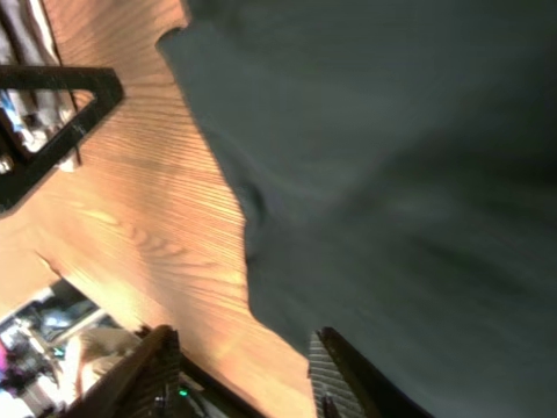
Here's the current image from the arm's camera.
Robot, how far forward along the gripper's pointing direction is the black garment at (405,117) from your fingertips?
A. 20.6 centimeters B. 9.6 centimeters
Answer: B. 9.6 centimeters
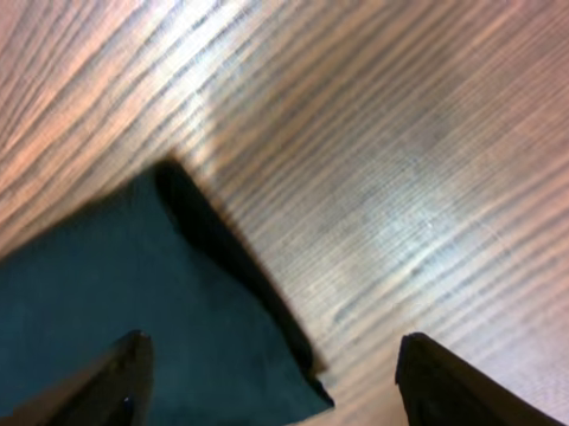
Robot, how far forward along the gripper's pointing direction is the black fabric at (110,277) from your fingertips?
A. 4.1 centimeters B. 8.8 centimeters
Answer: B. 8.8 centimeters
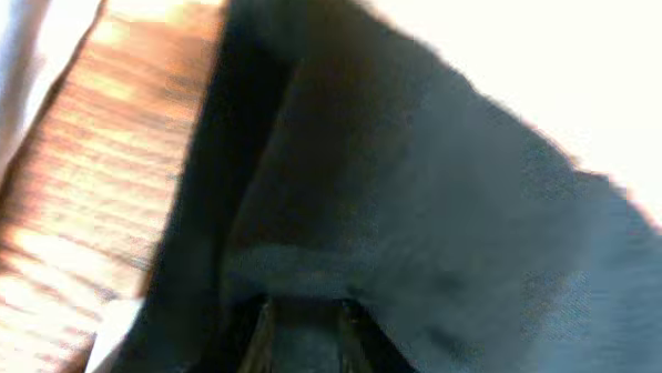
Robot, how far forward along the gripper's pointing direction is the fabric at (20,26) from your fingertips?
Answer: 1.2 centimeters
